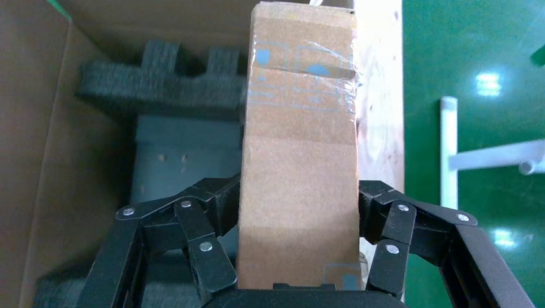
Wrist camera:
[INFO] point (150, 117) vs point (223, 50) farther: Point (150, 117).
[INFO] point (262, 149) vs point (193, 167) farther: Point (193, 167).
[INFO] point (117, 190) vs point (218, 64) farther: Point (117, 190).
[INFO] depth reading for point (232, 148): 0.45 metres.
[INFO] line length point (232, 148) to point (193, 167): 0.07 metres.
